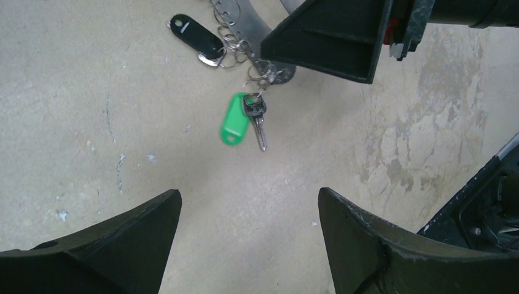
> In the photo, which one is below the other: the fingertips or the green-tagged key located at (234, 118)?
The fingertips appear below the green-tagged key located at (234, 118) in the photo.
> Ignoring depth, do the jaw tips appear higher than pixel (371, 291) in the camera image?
Yes.
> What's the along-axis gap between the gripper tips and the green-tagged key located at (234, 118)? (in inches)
About 3.7 in.
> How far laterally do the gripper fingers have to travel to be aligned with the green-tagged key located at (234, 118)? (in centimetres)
Should be 1.7 cm to the left.
